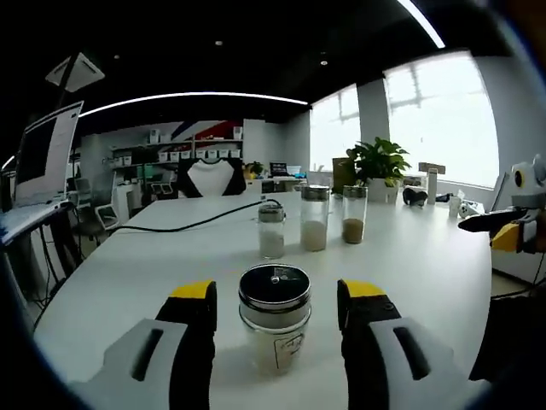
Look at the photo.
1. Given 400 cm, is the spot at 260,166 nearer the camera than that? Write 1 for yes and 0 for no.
1
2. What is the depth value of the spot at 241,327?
That's 14.8 cm.
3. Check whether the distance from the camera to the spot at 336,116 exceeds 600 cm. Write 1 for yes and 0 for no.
0
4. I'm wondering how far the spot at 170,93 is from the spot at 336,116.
About 344.6 cm apart.
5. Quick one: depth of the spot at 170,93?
It's about 257.7 cm away.
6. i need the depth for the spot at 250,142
That's 490.4 cm.
